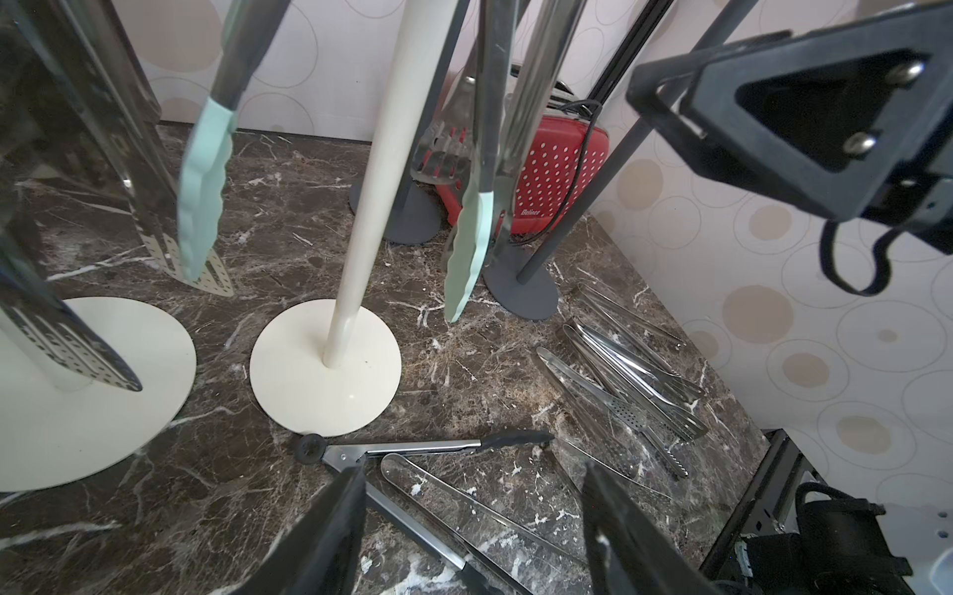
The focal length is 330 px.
Along where the gripper points, the separation between its tips and the rack bases at (x=329, y=371) is 20.0 cm.
The side offset from the fingertips to the rack bases at (x=329, y=371) works out to 14.1 cm left.
